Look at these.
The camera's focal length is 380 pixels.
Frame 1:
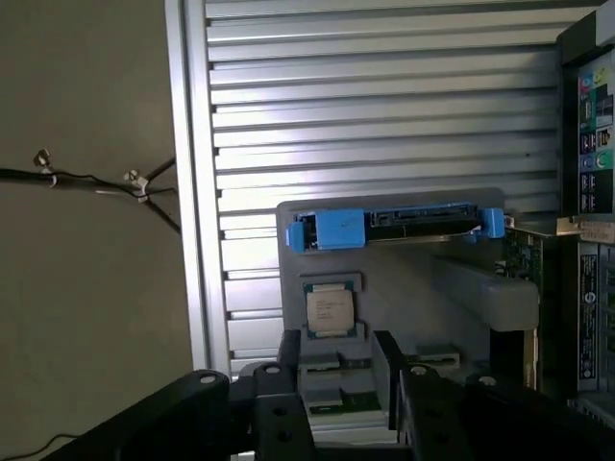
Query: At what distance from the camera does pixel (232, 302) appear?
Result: 14.1 in.
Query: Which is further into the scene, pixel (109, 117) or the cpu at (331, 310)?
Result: Pixel (109, 117).
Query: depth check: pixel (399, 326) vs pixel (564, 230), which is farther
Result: Pixel (399, 326).
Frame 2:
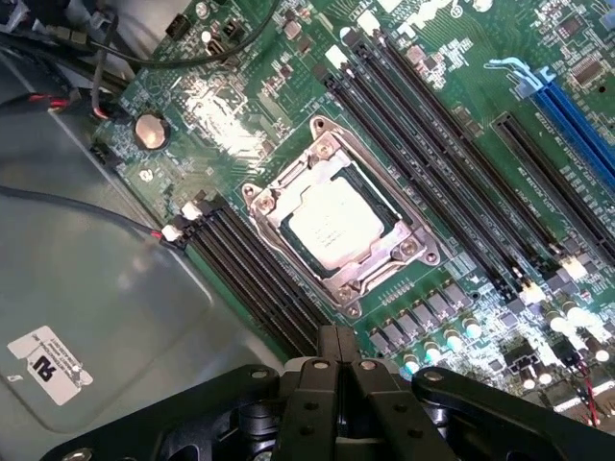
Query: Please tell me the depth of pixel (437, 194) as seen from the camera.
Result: 7.8 in.
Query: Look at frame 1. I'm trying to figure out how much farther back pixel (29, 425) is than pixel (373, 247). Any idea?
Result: 33.3 in.
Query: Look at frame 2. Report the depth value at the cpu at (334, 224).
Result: 8.3 in.
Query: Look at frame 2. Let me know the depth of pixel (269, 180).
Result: 8.7 in.
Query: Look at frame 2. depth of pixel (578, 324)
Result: 7.8 in.
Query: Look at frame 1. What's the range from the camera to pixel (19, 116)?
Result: 44.7 in.
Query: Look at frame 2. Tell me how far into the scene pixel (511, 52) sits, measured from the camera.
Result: 6.9 in.
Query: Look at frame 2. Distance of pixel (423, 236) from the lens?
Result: 8.1 in.
